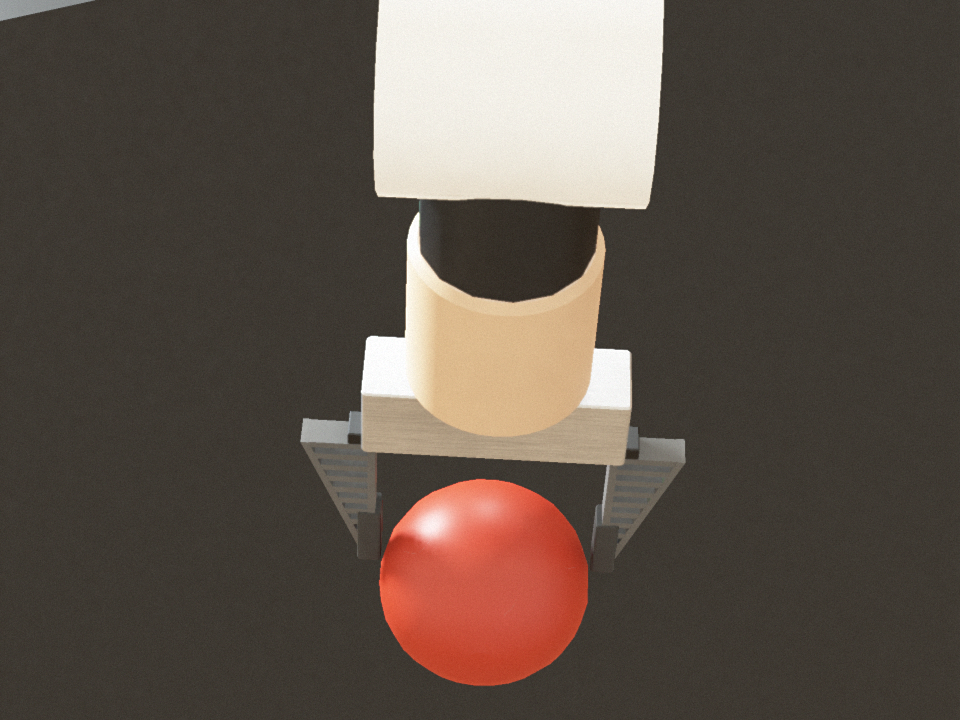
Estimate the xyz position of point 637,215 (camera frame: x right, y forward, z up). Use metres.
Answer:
(0.092, 1.313, 0.084)

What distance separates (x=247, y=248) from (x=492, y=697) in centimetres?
55.5

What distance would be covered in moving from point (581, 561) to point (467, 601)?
0.174 ft

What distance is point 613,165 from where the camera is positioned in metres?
0.677

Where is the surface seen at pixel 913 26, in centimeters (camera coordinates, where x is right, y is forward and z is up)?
(24.6, 127.9, 18.9)

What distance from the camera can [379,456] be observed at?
4.568 ft

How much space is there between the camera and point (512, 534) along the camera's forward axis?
2.805 ft

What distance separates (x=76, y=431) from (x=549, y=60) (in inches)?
26.32

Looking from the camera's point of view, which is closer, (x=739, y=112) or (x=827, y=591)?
(x=739, y=112)

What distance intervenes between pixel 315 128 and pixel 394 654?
51.4 cm

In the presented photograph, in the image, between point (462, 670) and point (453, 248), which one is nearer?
point (453, 248)

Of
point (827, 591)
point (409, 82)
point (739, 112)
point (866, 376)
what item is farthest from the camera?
point (827, 591)

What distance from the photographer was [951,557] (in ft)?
5.756

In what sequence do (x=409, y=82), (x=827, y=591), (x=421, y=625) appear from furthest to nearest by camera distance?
(x=827, y=591) > (x=421, y=625) > (x=409, y=82)

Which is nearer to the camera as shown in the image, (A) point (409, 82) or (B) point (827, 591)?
(A) point (409, 82)

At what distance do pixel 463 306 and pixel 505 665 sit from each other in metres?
0.186

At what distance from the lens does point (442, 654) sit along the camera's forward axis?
86.3 centimetres

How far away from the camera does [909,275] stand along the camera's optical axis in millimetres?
1456

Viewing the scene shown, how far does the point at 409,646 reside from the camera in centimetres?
87.2

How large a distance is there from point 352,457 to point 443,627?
0.076 meters

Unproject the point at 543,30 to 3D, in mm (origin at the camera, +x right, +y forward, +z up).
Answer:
(19, 667, 98)

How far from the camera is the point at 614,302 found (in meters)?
1.365

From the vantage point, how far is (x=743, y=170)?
1.318m
